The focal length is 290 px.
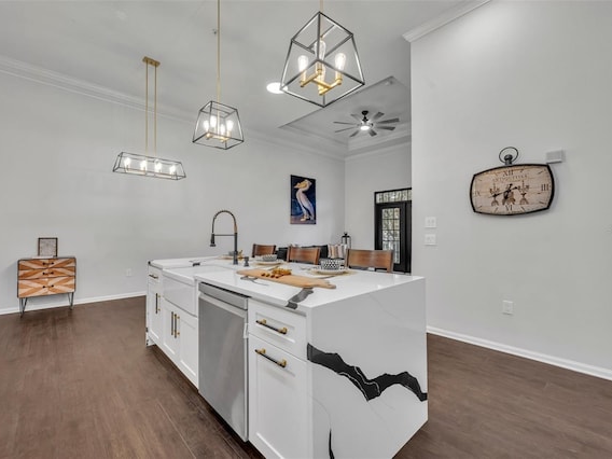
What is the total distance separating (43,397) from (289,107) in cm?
498

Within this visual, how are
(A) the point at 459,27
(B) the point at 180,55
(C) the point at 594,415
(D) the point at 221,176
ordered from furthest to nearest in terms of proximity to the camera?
(D) the point at 221,176 > (B) the point at 180,55 > (A) the point at 459,27 > (C) the point at 594,415

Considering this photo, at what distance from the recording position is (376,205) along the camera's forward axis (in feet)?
25.3

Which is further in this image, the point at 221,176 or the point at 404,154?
the point at 404,154

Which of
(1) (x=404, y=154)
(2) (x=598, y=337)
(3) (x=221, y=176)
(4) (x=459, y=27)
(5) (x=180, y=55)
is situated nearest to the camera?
(2) (x=598, y=337)

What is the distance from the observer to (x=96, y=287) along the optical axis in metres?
4.31

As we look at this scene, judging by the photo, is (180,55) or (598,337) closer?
(598,337)

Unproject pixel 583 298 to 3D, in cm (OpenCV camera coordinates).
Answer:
(217, 54, 227)

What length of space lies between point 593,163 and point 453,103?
1.28m

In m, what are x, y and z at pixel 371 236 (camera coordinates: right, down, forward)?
(1.77, 0.19, 7.81)

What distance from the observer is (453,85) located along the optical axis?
9.77 feet

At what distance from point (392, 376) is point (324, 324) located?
59cm

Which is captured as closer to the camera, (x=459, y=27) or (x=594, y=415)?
(x=594, y=415)

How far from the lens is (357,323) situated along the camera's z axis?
4.02 ft

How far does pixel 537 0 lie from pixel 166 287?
3.92m

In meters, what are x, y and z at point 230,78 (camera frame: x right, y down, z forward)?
(-1.13, -2.24, 4.21)

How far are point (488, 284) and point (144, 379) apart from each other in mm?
3050

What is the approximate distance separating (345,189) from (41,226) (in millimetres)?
6660

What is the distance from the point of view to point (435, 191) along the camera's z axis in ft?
10.2

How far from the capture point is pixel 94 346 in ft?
8.83

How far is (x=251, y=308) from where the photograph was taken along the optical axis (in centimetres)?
134

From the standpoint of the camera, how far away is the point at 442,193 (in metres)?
3.05

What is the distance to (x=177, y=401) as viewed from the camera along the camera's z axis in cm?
186
